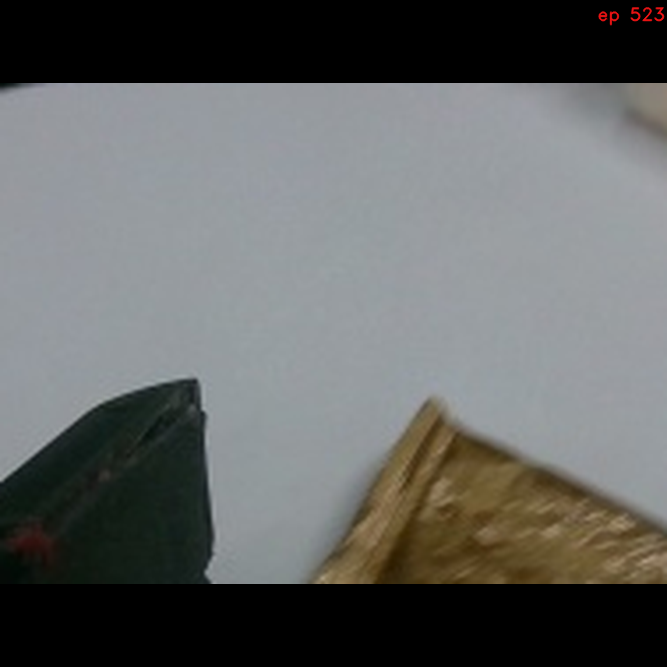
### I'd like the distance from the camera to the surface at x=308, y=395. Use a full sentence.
The range from the camera to the surface at x=308, y=395 is 0.235 m.

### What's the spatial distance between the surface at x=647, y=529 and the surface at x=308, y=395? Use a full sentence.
Going straight from the surface at x=647, y=529 to the surface at x=308, y=395 covers 0.108 m.

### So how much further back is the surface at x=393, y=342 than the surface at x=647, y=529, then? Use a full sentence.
The front-to-back separation from the surface at x=647, y=529 back to the surface at x=393, y=342 is 0.083 m.

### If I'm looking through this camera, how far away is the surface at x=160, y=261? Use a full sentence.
From the lens, the surface at x=160, y=261 is about 0.286 m away.

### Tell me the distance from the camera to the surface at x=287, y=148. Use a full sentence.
The camera sees the surface at x=287, y=148 at a depth of 0.349 m.

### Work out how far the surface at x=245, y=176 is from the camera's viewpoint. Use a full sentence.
The z-distance from the camera to the surface at x=245, y=176 is 0.329 m.

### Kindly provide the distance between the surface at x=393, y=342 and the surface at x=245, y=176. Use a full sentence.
The 3D distance between the surface at x=393, y=342 and the surface at x=245, y=176 comes to 0.115 m.

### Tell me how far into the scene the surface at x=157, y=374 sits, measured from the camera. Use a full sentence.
The z-distance from the camera to the surface at x=157, y=374 is 0.242 m.

